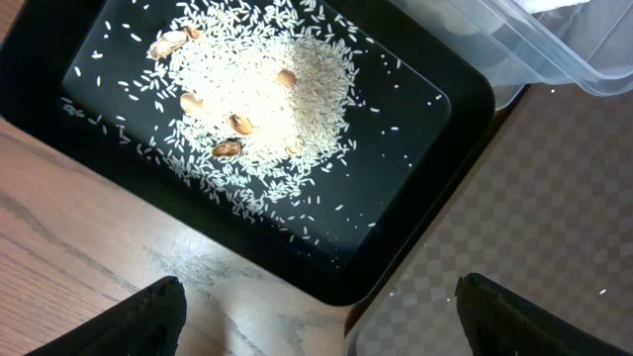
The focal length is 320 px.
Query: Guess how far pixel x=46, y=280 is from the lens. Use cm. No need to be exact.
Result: 25 cm
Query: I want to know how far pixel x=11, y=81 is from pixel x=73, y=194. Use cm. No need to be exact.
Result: 8 cm
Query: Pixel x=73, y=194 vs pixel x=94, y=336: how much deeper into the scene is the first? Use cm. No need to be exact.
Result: 17 cm
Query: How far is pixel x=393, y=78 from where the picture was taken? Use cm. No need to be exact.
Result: 24 cm
